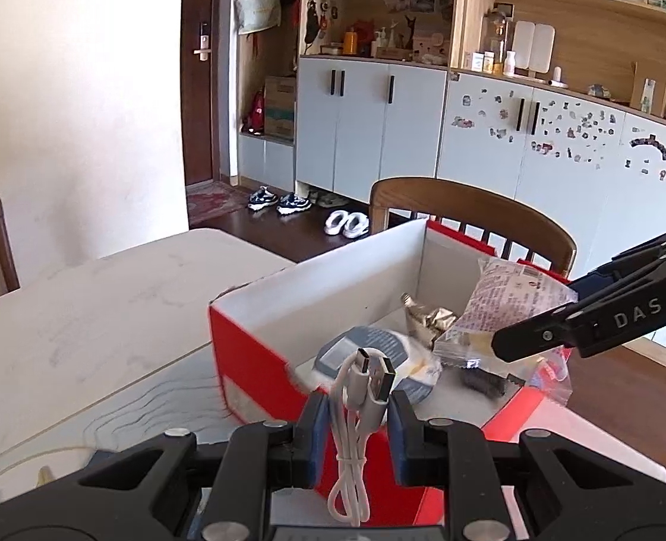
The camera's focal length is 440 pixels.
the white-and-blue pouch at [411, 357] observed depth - 40.8 cm
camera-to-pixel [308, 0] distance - 230.9 cm
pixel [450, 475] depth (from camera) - 7.5 cm
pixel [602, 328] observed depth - 16.1 cm
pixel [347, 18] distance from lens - 250.0 cm
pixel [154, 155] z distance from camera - 127.6 cm
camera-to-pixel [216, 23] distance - 275.3 cm
